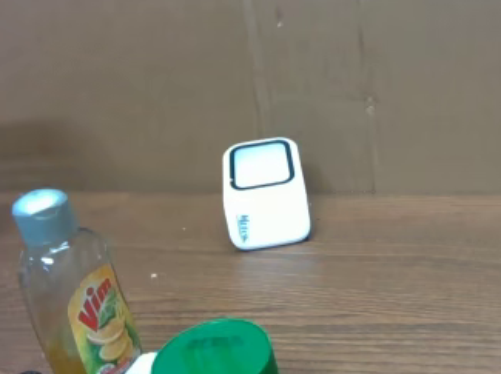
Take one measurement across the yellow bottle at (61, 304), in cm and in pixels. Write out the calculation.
Actual size ~ 5.8 cm
Edge pixels: (31, 315), (118, 284)
Apparent size = sqrt((118 - 31)**2 + (315 - 284)**2) = 92 px
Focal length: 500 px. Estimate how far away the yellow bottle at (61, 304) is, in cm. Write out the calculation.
Distance = focal length * actual size / apparent size = 500 * 5.8 / 92 = 31.5 cm
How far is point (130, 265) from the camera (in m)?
0.560
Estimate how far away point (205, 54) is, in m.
0.648
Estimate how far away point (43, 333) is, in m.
0.317
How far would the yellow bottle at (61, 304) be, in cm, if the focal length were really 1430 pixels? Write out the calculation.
Distance = focal length * actual size / apparent size = 1430 * 5.8 / 92 = 90.2 cm
